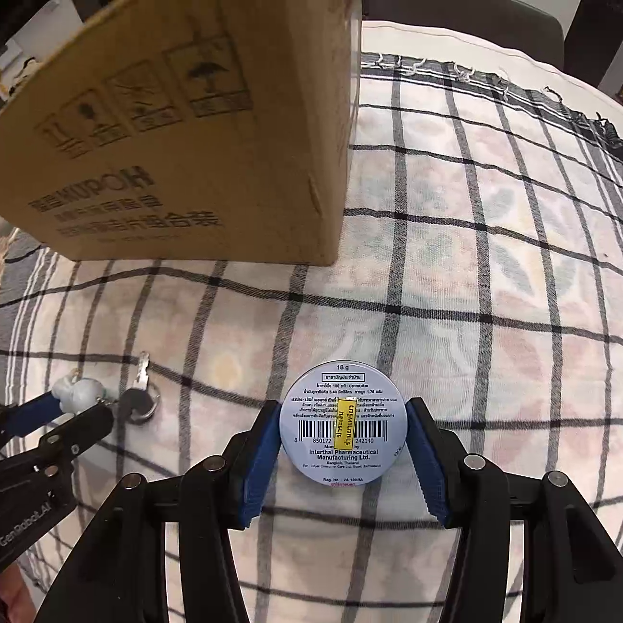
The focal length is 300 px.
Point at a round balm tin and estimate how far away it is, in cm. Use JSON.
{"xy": [344, 422], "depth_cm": 10.5}
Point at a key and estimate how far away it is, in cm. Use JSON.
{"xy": [139, 398], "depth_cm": 14.1}
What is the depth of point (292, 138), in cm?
6.7
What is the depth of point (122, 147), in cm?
6.2
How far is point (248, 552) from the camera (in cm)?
12.5
